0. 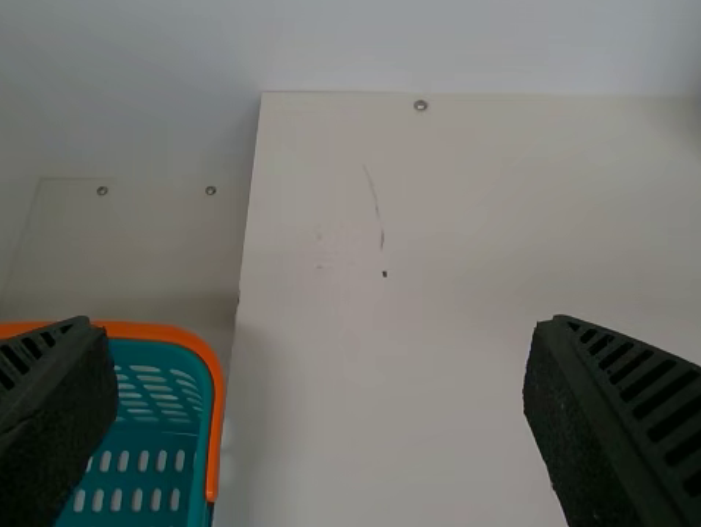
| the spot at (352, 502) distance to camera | 41.0 centimeters |
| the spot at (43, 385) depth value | 9.0 centimeters |
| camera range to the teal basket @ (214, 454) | 36.9 centimeters |
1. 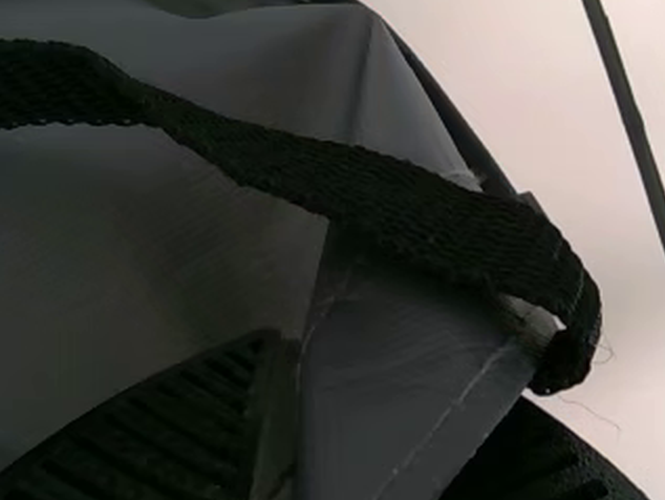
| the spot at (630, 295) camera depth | 46.8 centimeters |
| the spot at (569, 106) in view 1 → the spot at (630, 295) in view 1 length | 11.8 centimeters |
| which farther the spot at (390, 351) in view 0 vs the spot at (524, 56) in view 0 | the spot at (524, 56) in view 0 |
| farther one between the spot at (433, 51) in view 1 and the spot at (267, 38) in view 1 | the spot at (433, 51) in view 1 |
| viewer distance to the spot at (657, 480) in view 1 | 44.2 centimeters |
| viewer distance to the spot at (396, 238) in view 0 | 52.8 centimeters |
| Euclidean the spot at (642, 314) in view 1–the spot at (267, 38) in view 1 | 28.0 centimeters |
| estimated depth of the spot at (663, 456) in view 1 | 44.9 centimeters |
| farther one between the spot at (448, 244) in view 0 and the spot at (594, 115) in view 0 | the spot at (594, 115) in view 0 |
